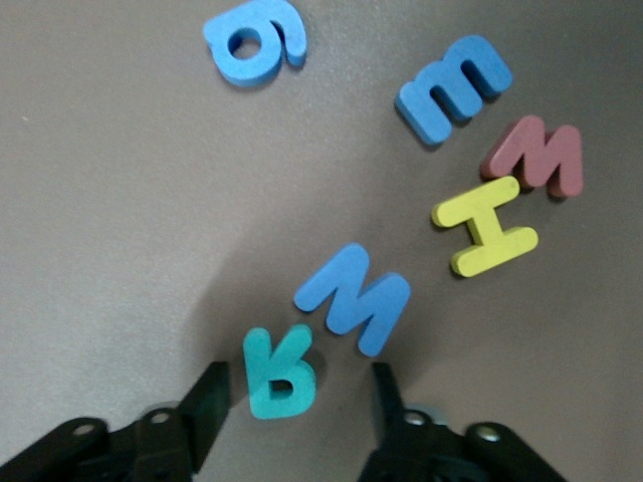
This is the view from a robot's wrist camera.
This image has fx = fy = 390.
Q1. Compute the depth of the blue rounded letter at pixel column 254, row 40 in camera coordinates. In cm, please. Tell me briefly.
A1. 13.9 cm from the camera.

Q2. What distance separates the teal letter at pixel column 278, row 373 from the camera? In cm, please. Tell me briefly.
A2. Roughly 14.6 cm.

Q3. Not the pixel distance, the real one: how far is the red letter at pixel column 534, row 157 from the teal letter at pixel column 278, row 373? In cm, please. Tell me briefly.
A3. My estimate is 12.3 cm.

